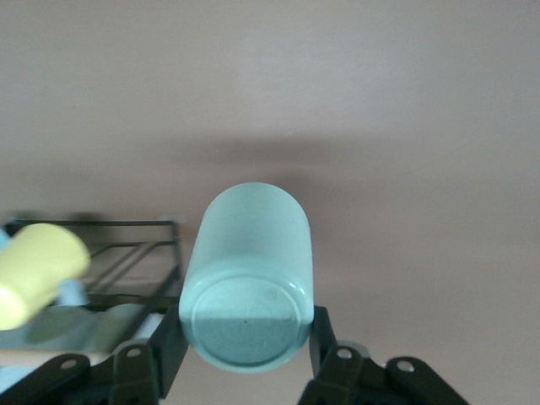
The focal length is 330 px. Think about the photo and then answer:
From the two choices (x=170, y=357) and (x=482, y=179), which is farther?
(x=482, y=179)

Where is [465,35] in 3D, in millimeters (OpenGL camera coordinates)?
(200, 174, -335)

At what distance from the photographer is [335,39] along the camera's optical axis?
34.3 centimetres

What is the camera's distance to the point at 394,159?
375mm

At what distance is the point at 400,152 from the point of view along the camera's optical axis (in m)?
0.372

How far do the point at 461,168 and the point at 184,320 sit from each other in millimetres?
359

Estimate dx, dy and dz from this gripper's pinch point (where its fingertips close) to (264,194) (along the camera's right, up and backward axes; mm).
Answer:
(6, 65, -23)

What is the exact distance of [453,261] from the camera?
1.327ft

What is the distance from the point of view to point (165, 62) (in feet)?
1.179

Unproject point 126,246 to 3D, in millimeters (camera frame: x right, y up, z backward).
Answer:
(-189, -56, -423)

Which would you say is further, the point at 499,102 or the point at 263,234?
the point at 499,102

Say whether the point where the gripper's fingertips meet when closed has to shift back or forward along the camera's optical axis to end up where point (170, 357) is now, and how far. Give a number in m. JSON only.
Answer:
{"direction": "back", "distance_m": 0.033}

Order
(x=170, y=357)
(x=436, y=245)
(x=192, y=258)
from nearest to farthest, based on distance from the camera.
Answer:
(x=170, y=357) → (x=192, y=258) → (x=436, y=245)

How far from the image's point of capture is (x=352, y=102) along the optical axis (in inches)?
14.17

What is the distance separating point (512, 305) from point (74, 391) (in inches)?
19.40

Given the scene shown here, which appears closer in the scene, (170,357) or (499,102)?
(170,357)

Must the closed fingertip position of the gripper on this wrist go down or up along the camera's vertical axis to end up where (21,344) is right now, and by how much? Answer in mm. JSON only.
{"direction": "down", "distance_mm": 64}

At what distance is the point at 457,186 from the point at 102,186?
1.407 ft

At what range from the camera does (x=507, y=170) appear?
0.370m

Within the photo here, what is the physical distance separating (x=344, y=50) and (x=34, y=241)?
36.8 centimetres

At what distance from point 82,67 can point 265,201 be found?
32.1cm

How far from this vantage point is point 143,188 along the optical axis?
0.402 metres

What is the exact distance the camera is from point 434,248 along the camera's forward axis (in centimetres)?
40.1

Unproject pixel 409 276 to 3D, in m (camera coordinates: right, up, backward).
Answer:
(0.175, -0.092, -0.414)

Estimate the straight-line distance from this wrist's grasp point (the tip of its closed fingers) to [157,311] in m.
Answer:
0.324

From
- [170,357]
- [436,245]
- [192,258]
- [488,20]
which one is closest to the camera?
[170,357]

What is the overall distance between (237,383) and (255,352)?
0.398 m
